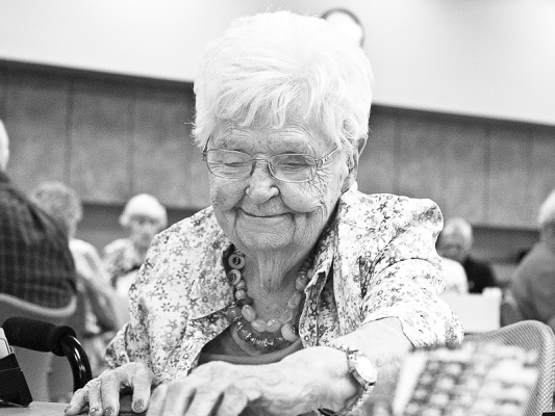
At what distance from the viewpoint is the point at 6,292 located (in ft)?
10.3

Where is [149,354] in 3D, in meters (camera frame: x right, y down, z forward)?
(-0.24, 0.27, 1.71)

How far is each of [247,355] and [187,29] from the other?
243 inches

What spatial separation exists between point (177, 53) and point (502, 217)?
3.60 m

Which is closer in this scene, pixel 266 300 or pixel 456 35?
pixel 266 300

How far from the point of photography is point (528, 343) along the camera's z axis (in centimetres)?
122

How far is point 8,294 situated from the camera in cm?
315

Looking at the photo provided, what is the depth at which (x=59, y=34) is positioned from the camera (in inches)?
276

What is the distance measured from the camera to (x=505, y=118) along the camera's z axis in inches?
338

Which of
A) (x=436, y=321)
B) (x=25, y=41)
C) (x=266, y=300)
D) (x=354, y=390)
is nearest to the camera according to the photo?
(x=354, y=390)

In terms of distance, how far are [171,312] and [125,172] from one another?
5.97m

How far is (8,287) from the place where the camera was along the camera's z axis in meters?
3.13

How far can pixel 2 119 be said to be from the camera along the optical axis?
7.09 metres

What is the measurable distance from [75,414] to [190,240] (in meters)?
0.59

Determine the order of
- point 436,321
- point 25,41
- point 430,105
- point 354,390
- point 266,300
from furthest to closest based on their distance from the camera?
1. point 430,105
2. point 25,41
3. point 266,300
4. point 436,321
5. point 354,390

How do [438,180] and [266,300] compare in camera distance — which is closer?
[266,300]

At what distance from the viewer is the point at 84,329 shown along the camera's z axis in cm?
369

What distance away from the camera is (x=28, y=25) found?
6897 mm

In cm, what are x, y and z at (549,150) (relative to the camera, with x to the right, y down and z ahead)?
(270, -58, 911)

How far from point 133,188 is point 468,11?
3552 mm

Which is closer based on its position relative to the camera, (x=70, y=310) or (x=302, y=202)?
(x=302, y=202)

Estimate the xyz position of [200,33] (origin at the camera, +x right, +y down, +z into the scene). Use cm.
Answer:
(-63, -143, 753)

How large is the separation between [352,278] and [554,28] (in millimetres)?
8236
